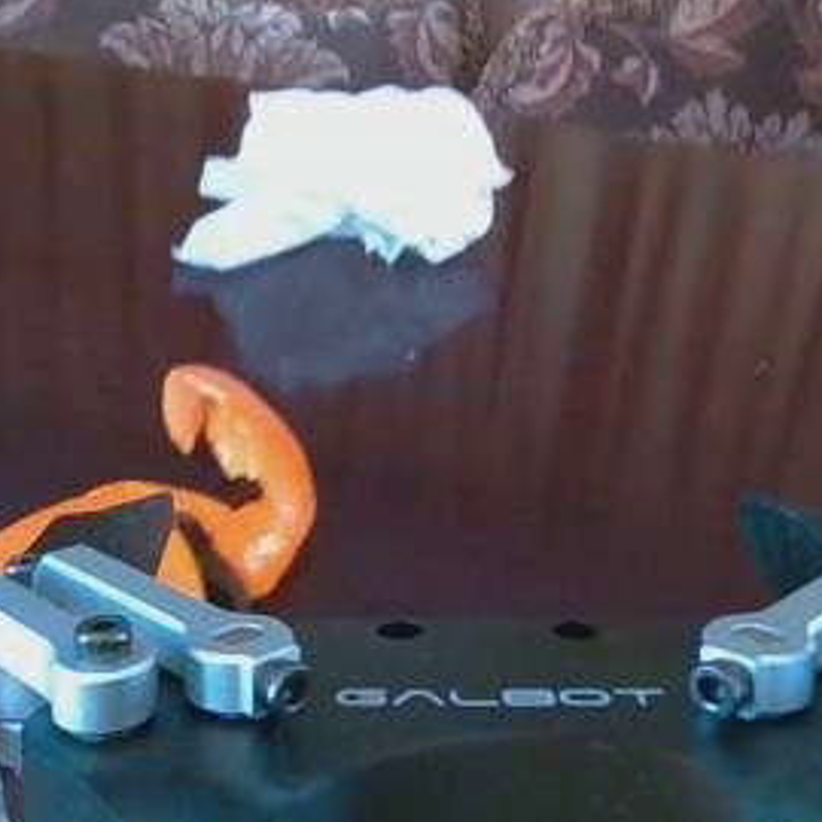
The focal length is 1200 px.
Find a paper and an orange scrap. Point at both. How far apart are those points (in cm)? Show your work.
Paper: pixel (348, 178), depth: about 40.5 cm
Orange scrap: pixel (275, 485), depth: about 28.0 cm
Gap across the image: about 8.0 cm
Depth gap = 40.5 - 28.0 = 12.5 cm
Distance = sqrt(gap across the image^2 + depth gap^2) = sqrt(8.0^2 + 12.5^2) = 14.8 cm
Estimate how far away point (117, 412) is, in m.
0.323
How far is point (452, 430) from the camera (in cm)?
33.0
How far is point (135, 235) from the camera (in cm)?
41.9
